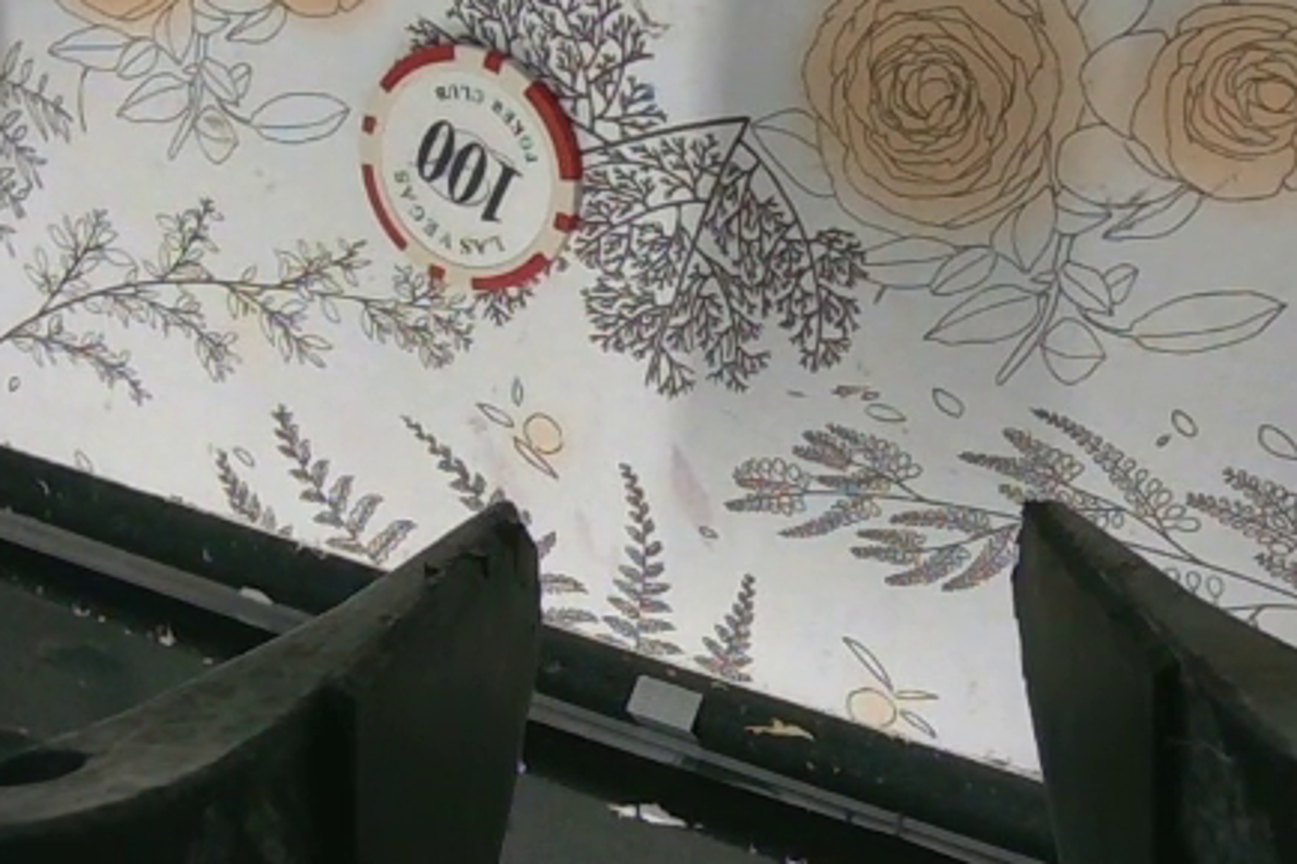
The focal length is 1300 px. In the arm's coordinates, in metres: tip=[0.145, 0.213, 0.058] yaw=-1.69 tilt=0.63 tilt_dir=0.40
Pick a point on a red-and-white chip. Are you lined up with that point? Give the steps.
Red-and-white chip: pixel (467, 142)
Where the gripper would land if lowered straight down: (905, 379)
Error right in the image ≈ -0.073 m
Error up in the image ≈ 0.034 m
Image right, in the arm's axes = (cos(yaw), sin(yaw)) = (cos(-1.69), sin(-1.69)) = (-0.119, -0.993)
Image up, in the arm's axes = (-sin(yaw), cos(yaw)) = (0.993, -0.119)
Move = error right * image right + error up * image up = -0.073 * (-0.119, -0.993) + 0.034 * (0.993, -0.119) = (0.042, 0.068) m
New position = tip + move = (0.145, 0.213) + (0.042, 0.068) = (0.187, 0.281) m
Distance to move = sqrt(0.042^2 + 0.068^2) = 0.080 m
Lined up (within 0.02 m)? 0.080 >= 0.02, so no
